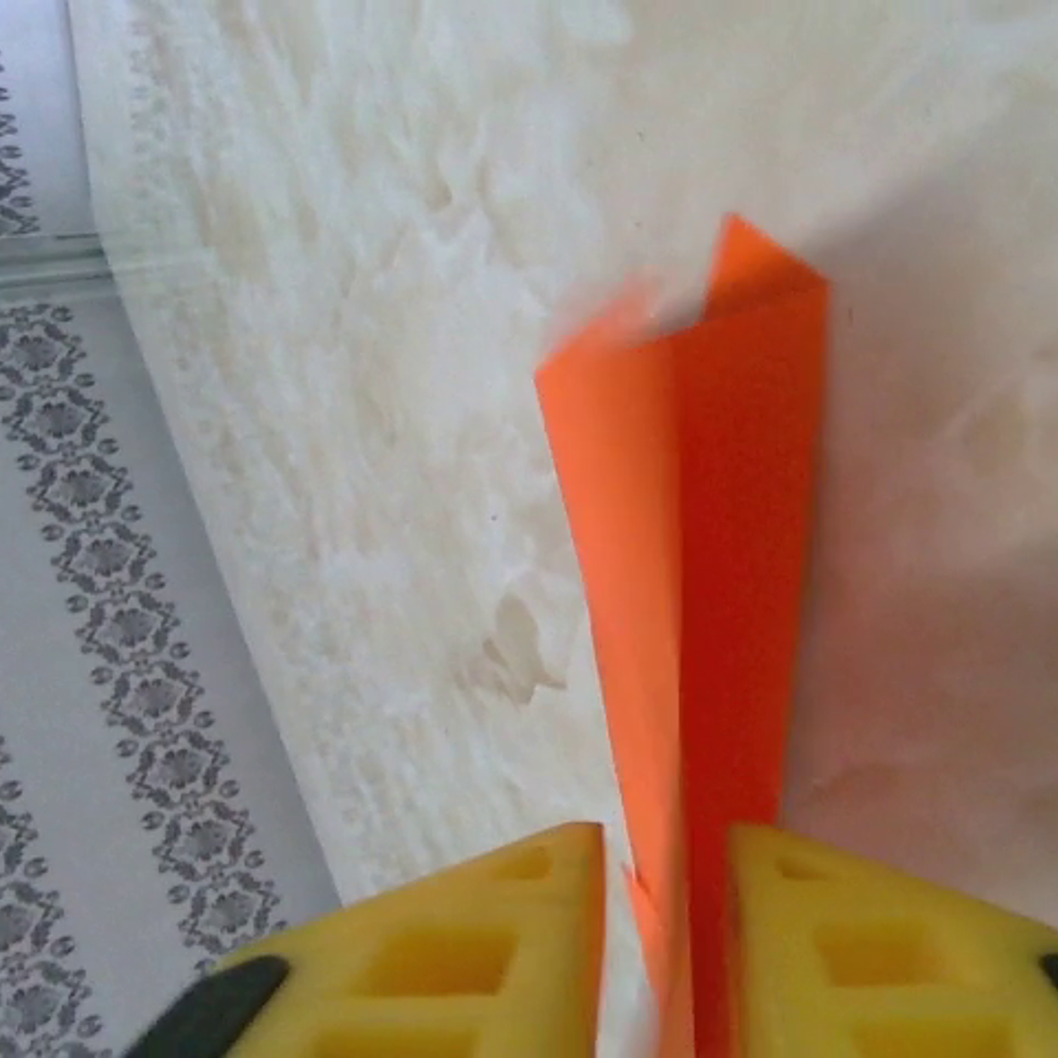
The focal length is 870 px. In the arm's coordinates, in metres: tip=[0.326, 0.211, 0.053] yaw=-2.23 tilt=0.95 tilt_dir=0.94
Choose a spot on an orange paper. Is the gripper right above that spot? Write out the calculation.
Orange paper: at (682, 430)
Going straight down, the gripper lands at: (920, 719)
Error right in the picture ≈ -0.046 m
Error up in the picture ≈ 0.028 m
Picture right, in the arm's axes = (cos(yaw), sin(yaw)) = (cos(-2.23), sin(-2.23)) = (-0.612, -0.790)
Picture up, in the arm's axes = (-sin(yaw), cos(yaw)) = (0.790, -0.612)
Move = error right × picture right + error up × picture up = -0.046 × (-0.612, -0.790) + 0.028 × (0.790, -0.612) = (0.050, 0.019) m
New position = tip + move = (0.326, 0.211) + (0.050, 0.019) = (0.376, 0.230) m
Length of the move = √(0.050² + 0.019²) = 0.053 m
Lined up (within 0.02 m)? 0.053 ≥ 0.02, so no
